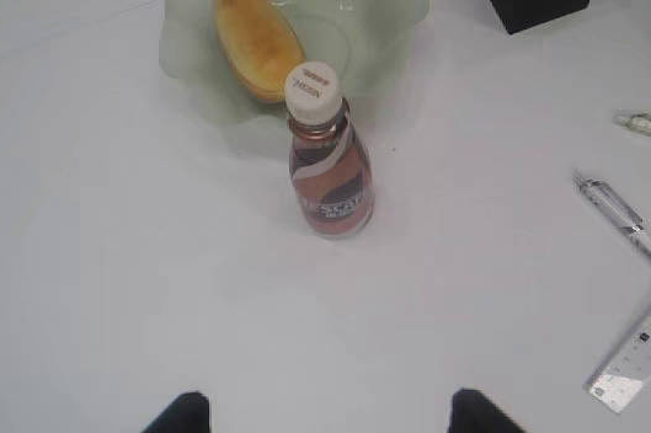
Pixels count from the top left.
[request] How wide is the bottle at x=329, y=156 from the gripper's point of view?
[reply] 5 cm.
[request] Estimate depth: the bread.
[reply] 47 cm.
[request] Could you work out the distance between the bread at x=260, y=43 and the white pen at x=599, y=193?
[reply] 28 cm.
